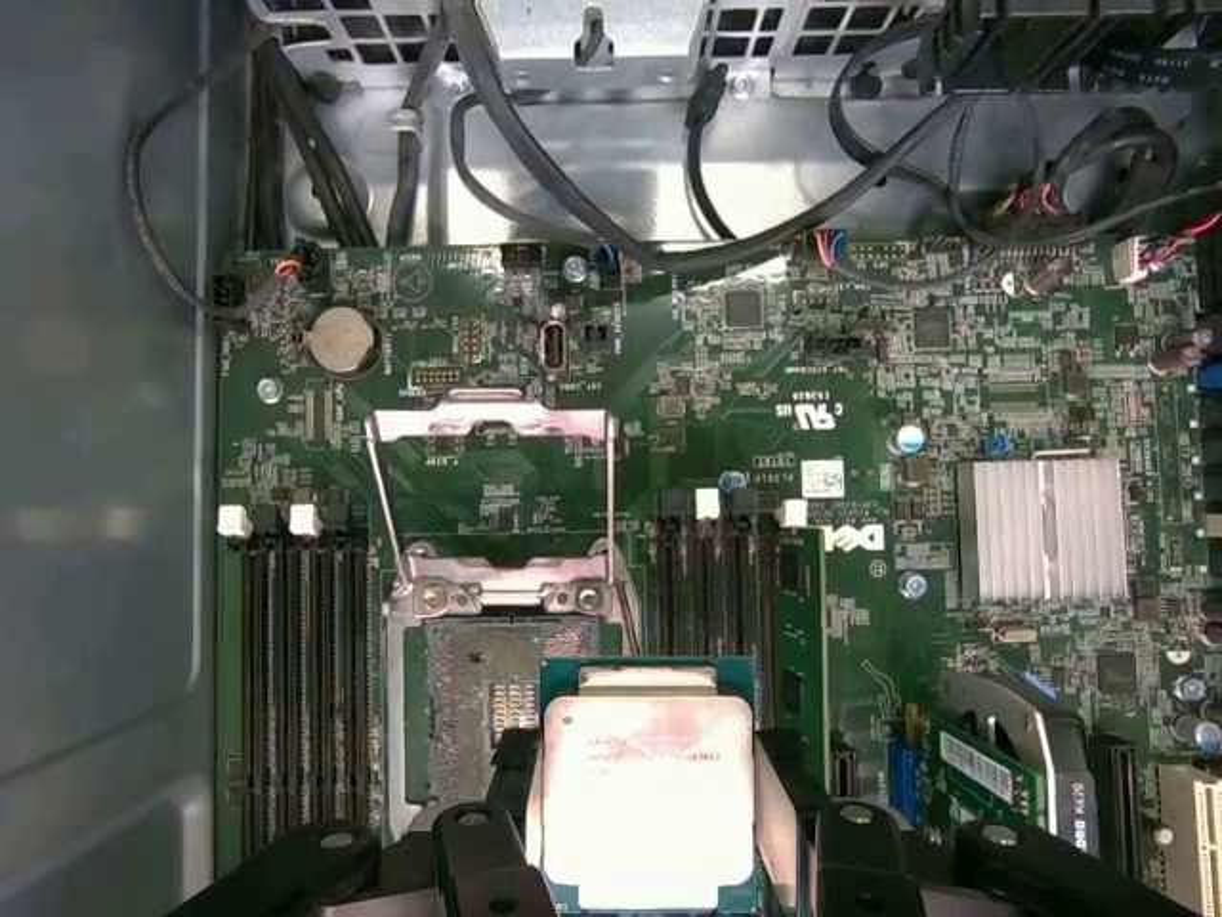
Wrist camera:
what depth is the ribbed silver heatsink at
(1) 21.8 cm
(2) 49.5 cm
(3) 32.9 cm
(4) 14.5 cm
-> (1) 21.8 cm
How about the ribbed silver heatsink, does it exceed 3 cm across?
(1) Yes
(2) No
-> (1) Yes
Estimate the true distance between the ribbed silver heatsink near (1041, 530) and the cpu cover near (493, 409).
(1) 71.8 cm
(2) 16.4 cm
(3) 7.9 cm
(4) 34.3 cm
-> (2) 16.4 cm
